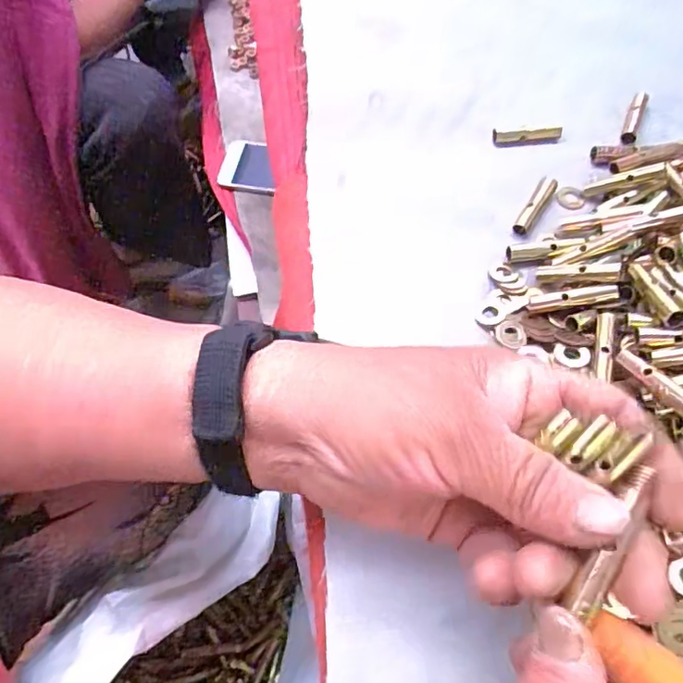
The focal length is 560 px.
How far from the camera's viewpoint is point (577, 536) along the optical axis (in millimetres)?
168

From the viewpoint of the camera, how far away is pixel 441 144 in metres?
0.357

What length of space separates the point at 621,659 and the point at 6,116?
2.804ft

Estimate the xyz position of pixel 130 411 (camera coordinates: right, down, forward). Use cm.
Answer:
(-8.5, 2.8, 22.4)

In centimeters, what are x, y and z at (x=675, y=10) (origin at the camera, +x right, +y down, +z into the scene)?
(25.0, -24.8, 41.7)

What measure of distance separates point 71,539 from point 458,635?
0.214 m

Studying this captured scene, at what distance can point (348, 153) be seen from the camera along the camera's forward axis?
34.6 cm

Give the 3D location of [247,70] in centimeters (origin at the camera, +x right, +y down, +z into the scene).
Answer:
(-12.0, -34.7, 71.3)

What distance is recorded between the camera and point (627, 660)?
0.156 meters

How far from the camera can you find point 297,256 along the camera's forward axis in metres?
0.322

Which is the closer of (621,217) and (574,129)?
(621,217)

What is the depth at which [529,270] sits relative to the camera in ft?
1.026

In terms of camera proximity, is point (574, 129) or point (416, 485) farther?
point (574, 129)

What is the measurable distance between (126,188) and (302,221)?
0.545 metres

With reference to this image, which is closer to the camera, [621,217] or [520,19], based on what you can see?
[621,217]

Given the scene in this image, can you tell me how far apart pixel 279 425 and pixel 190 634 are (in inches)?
16.24

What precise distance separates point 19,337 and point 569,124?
0.351m

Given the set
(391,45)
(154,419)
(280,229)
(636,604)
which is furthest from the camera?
(391,45)

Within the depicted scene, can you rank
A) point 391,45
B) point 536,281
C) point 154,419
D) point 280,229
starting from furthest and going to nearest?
point 391,45, point 280,229, point 536,281, point 154,419

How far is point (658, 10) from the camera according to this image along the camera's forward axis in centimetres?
41.9

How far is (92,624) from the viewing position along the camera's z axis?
321 millimetres

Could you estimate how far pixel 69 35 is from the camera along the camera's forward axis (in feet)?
2.067

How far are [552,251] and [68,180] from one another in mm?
698
